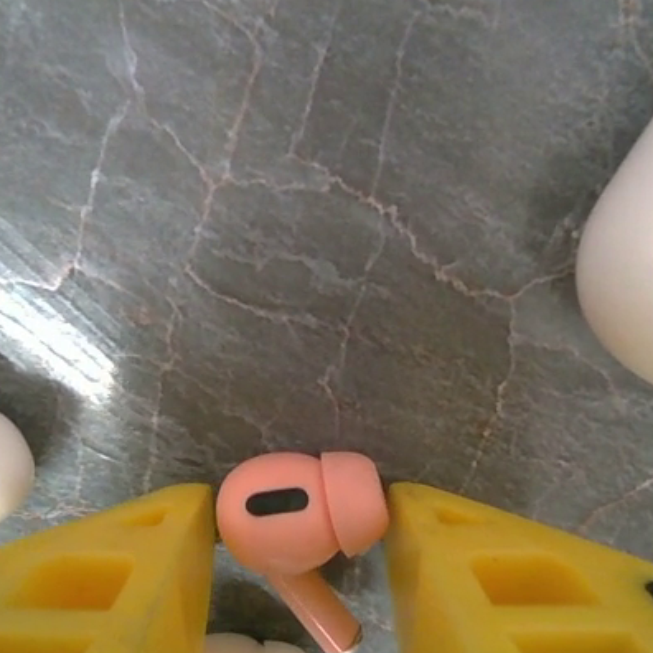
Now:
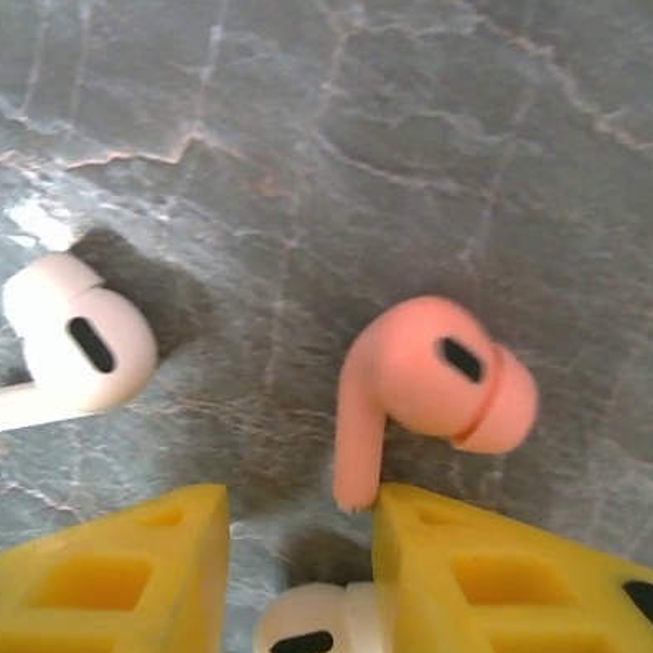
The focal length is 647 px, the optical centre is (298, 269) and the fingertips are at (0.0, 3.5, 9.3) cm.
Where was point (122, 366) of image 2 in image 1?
out of view
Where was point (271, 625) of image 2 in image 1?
out of view
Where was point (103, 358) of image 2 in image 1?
out of view
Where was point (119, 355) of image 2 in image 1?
out of view
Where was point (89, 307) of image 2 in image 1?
out of view
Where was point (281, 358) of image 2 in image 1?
[157, 468]
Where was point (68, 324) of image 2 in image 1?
out of view
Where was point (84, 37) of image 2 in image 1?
out of view
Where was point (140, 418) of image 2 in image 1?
[21, 522]
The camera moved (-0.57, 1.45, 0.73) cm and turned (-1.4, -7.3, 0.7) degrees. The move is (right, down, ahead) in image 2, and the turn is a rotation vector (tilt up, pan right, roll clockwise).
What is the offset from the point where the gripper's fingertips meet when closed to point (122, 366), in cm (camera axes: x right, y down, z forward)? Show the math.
Same point in image 1: out of view, so can't triangulate
Depth ~ 7.8 cm
Right of the camera = (x - centre x) * depth / focal length = (122 - 298) * 7.8 / 647 = -2.1 cm
Down from the camera = (y - centre y) * depth / focal length = (366 - 269) * 7.8 / 647 = 1.2 cm
From the fingertips = (right, down, depth) - fingertips = (-2.1, 1.2, 7.8) - (0.0, 3.5, 9.3) = (-2.1, -2.3, -1.5) cm
Between the fingers? no
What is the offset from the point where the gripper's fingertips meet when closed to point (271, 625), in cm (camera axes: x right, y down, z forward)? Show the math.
Same point in image 1: out of view, so can't triangulate
Depth ~ 9.5 cm
Right of the camera = (x - centre x) * depth / focal length = (271 - 298) * 9.5 / 647 = -0.4 cm
Down from the camera = (y - centre y) * depth / focal length = (625 - 269) * 9.5 / 647 = 5.2 cm
From the fingertips = (right, down, depth) - fingertips = (-0.4, 5.2, 9.5) - (0.0, 3.5, 9.3) = (-0.4, 1.7, 0.2) cm
Between the fingers? maybe
